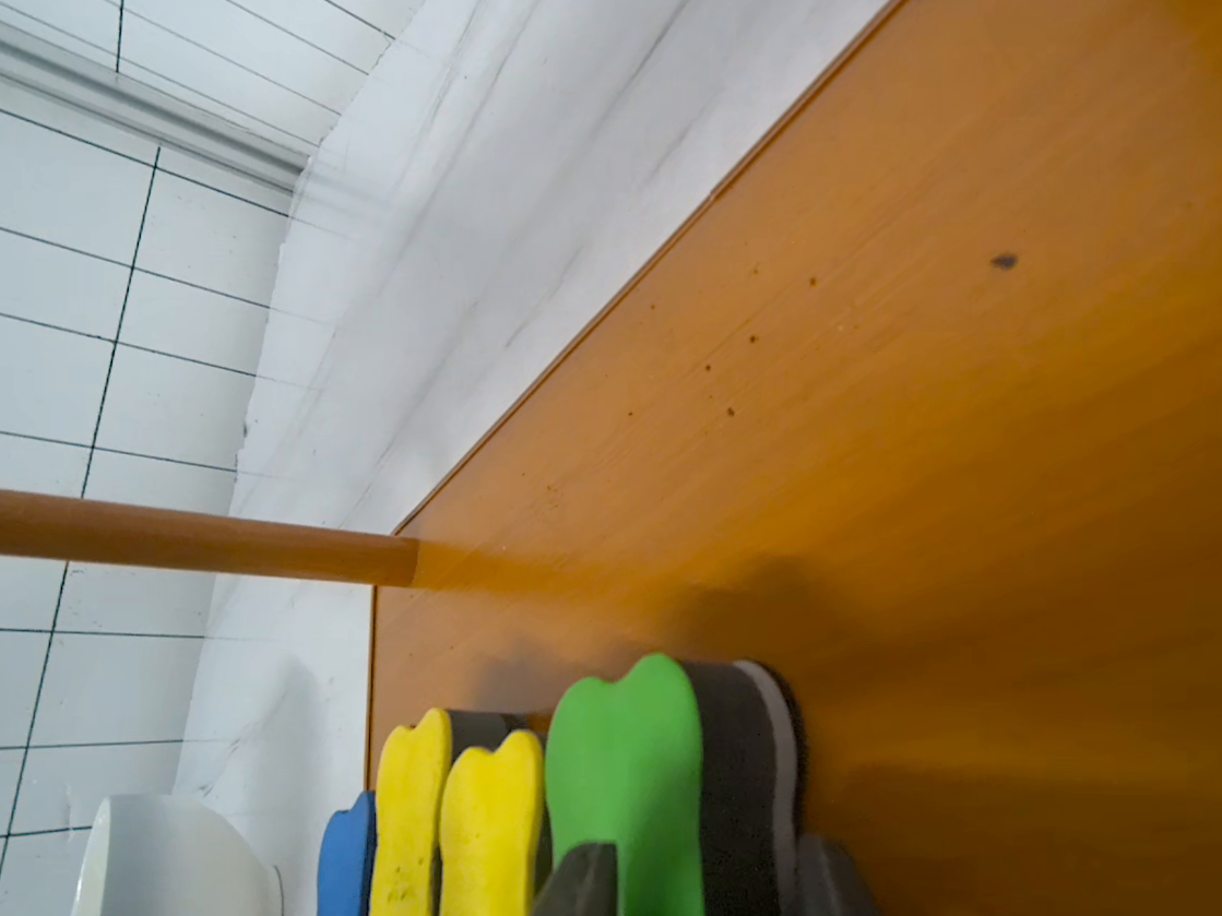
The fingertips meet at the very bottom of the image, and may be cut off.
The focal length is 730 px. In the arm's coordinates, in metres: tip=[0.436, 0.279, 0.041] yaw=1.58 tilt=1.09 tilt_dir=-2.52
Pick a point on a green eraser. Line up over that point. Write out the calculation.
Green eraser: at (626, 771)
Where the gripper would land: (709, 882)
Gap right in the image ≈ -0.009 m
Gap up in the image ≈ 0.012 m
Image right, in the arm's axes = (cos(yaw), sin(yaw)) = (cos(1.58), sin(1.58)) = (-0.009, 1.000)
Image up, in the arm's axes = (-sin(yaw), cos(yaw)) = (-1.000, -0.009)
Move = gap right × image right + gap up × image up = -0.009 × (-0.009, 1.000) + 0.012 × (-1.000, -0.009) = (-0.012, -0.009) m
Target = tip + move = (0.436, 0.279) + (-0.012, -0.009) = (0.424, 0.270) m
Distance to move = √((-0.012)² + (-0.009)²) = 0.015 m
Lined up already (within 0.02 m)? 0.015 < 0.02, so yes
